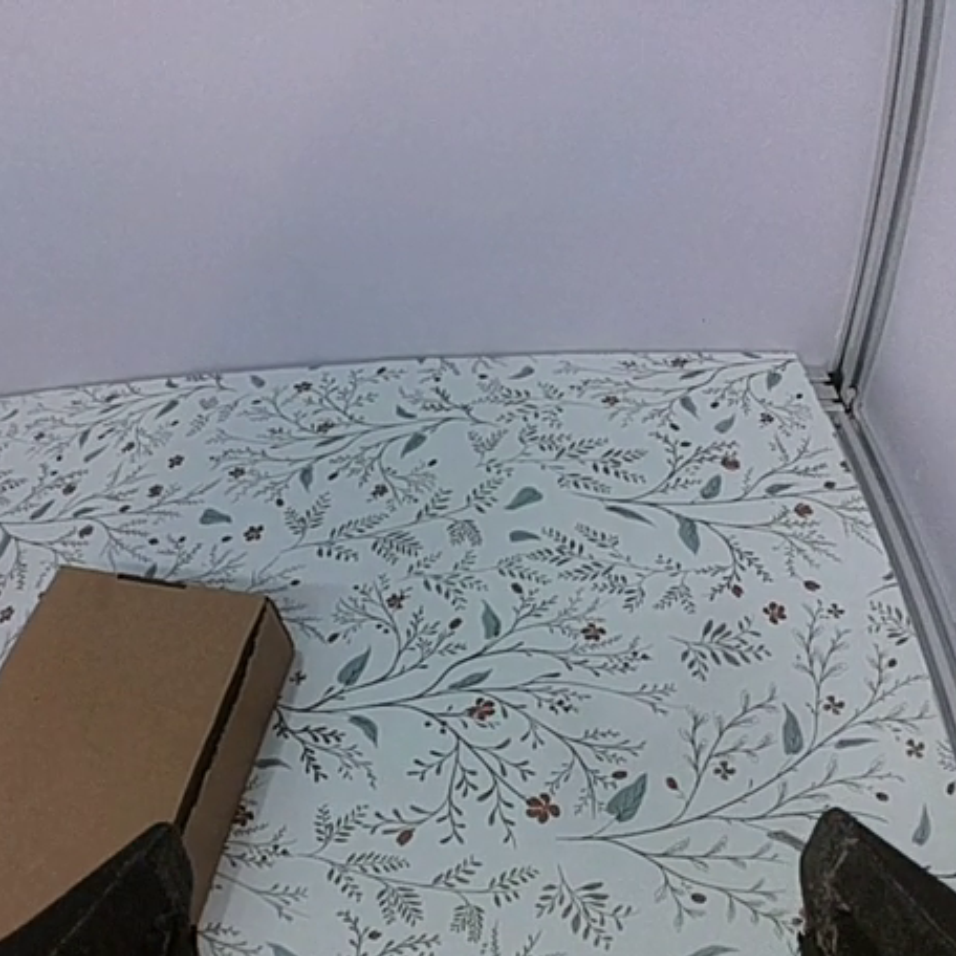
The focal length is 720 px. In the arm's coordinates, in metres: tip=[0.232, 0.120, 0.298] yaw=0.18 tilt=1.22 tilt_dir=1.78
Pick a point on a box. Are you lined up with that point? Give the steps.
Box: at (128, 707)
Where the gripper would land if lowered vertically: below the picture
Error right in the picture ≈ -0.233 m
Error up in the picture ≈ 0.152 m
Picture right, in the arm's axes = (cos(yaw), sin(yaw)) = (cos(0.18), sin(0.18)) = (0.984, 0.179)
Picture up, in the arm's axes = (-sin(yaw), cos(yaw)) = (-0.179, 0.984)
Move = error right × picture right + error up × picture up = -0.233 × (0.984, 0.179) + 0.152 × (-0.179, 0.984) = (-0.256, 0.108) m
New position = tip + move = (0.232, 0.120) + (-0.256, 0.108) = (-0.024, 0.228) m
Distance to move = √((-0.256)² + 0.108²) = 0.278 m
Lined up (within 0.02 m)? 0.278 ≥ 0.02, so no
